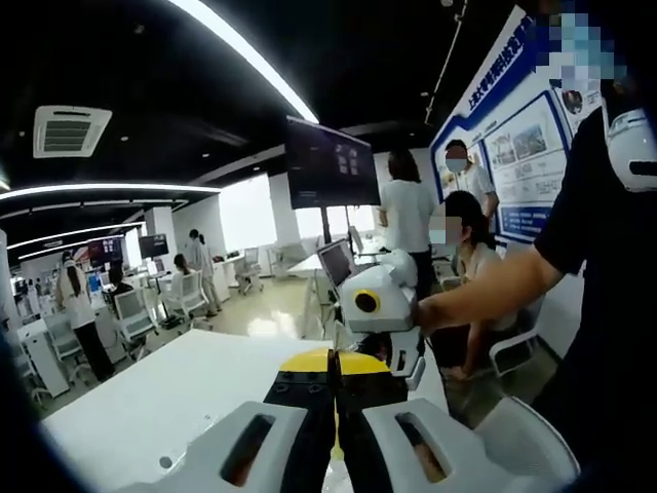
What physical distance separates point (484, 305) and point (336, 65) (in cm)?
260.2

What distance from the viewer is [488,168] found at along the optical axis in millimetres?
1824

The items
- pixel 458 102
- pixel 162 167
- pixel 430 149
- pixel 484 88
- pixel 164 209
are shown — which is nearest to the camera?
pixel 484 88

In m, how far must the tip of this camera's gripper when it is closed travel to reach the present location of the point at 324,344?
0.72

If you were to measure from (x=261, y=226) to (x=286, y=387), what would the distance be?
5.42 m

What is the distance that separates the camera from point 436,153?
3628mm

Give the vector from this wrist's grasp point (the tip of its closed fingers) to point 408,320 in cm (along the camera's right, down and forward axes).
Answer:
(7.7, 2.3, 7.2)

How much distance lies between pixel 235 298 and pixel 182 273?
187.2cm

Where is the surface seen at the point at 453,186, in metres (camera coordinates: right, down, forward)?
(1.997, -0.993, 3.119)

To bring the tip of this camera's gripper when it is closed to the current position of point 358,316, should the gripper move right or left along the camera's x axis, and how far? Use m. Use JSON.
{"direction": "right", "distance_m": 0.030}

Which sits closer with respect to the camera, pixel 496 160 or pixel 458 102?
pixel 496 160

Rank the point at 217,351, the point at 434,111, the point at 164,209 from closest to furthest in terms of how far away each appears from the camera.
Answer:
the point at 217,351
the point at 434,111
the point at 164,209

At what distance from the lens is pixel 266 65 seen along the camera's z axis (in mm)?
1237

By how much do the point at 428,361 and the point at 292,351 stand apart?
1.590 feet

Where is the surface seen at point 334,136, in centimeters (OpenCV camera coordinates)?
(0.5, -48.0, 86.2)

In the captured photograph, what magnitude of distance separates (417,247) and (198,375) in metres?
1.59

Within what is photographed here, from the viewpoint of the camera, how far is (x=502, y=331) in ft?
2.25

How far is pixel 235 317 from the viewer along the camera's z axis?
3029 mm

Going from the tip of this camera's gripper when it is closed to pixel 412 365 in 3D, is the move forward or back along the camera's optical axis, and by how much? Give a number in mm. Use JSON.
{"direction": "forward", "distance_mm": 38}

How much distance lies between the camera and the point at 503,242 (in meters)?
1.75

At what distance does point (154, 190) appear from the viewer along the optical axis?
12.903ft

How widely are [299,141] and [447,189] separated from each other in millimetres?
3577

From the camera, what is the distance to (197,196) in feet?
17.19

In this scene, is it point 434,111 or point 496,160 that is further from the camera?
point 434,111

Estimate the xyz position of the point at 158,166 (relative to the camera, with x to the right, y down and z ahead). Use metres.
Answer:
(-3.364, -1.528, 2.965)

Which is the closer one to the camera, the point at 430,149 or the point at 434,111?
the point at 434,111

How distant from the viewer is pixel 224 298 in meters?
3.88
